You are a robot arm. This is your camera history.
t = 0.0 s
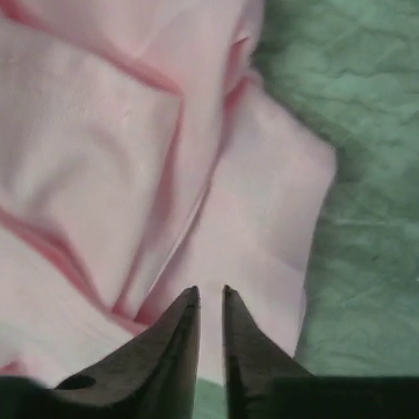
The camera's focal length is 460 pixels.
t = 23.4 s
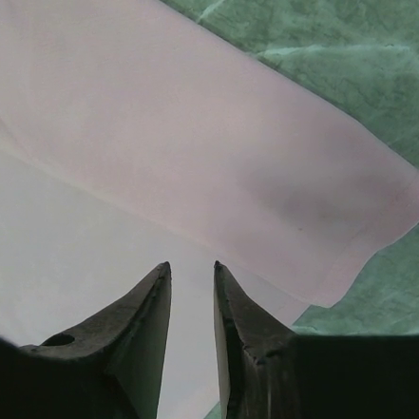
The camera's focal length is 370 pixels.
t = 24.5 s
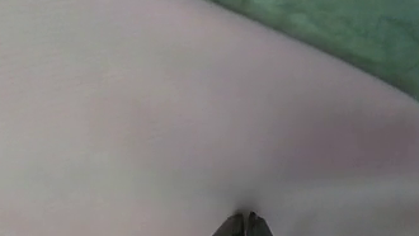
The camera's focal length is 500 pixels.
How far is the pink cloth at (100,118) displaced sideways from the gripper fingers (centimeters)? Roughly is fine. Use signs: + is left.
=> +4
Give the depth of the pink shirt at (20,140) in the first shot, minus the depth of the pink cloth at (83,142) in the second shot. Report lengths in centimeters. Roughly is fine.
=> -3
